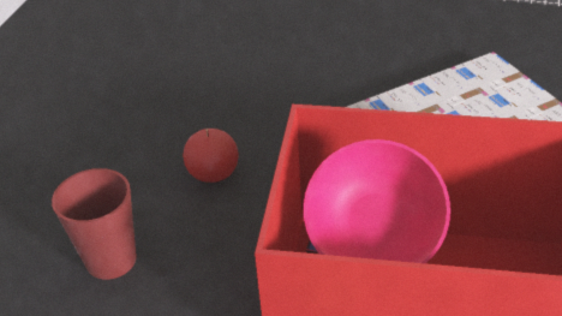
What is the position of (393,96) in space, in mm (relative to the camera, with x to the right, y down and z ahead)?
(148, -81, 1003)

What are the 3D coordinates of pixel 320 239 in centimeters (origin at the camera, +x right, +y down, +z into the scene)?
(3.6, 7.4, 68.9)

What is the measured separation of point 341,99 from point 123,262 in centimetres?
39.2

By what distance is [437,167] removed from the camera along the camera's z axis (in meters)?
0.789

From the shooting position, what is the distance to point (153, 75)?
3.660 ft

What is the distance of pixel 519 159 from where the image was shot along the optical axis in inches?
30.05

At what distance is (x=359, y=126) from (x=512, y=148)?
6.05 inches

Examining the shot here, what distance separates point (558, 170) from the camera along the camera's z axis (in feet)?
2.507

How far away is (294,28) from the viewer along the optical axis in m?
1.191

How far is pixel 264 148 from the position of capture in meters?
0.982

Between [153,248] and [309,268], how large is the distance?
0.953ft

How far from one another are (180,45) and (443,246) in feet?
1.784

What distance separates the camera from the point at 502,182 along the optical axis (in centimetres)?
78.7

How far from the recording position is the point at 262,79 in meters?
1.094

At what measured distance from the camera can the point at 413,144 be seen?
774mm

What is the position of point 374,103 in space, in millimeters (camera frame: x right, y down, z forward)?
(122, -71, 993)
